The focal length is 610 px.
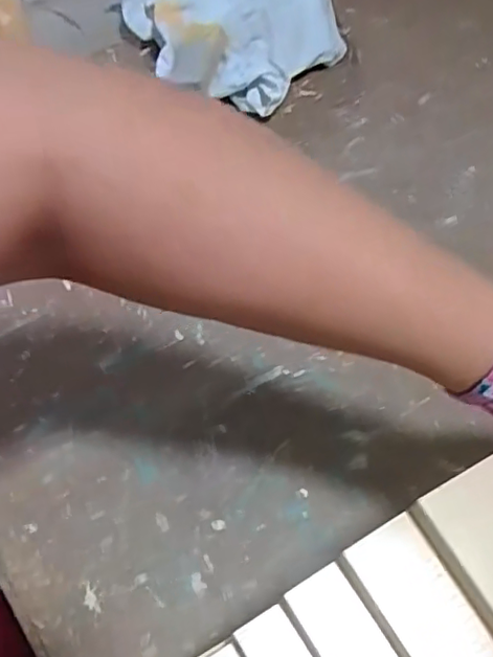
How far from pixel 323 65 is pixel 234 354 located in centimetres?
32.4

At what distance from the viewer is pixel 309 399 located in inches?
17.73

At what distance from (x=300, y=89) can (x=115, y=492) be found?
1.372ft

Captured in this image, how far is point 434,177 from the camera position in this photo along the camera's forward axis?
55.8cm

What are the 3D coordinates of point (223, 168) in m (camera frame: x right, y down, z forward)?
(-0.007, -0.051, 0.211)

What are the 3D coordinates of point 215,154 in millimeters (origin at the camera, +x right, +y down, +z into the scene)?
(-10, -55, 211)

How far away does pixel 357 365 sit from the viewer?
461 mm

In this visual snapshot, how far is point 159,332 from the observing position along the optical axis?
47.3 cm

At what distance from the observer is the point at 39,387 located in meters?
0.449

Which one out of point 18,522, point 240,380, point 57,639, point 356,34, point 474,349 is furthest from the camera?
point 356,34

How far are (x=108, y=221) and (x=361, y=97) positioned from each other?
48.4cm

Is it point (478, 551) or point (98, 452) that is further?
point (98, 452)

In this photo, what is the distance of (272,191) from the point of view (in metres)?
0.218

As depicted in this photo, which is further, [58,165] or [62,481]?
[62,481]

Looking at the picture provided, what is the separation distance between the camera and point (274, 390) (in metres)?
0.451

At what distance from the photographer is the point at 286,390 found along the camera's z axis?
0.452m

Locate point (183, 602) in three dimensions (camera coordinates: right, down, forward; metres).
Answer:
(-0.040, 0.174, 0.367)

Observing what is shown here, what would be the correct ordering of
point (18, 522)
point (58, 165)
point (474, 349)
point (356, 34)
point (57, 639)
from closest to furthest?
point (58, 165) < point (474, 349) < point (57, 639) < point (18, 522) < point (356, 34)

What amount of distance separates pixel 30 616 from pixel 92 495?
8.5 centimetres

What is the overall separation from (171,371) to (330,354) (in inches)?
4.78

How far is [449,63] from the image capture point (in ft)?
2.099

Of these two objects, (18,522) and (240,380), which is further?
(240,380)

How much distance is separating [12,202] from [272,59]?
1.498 ft
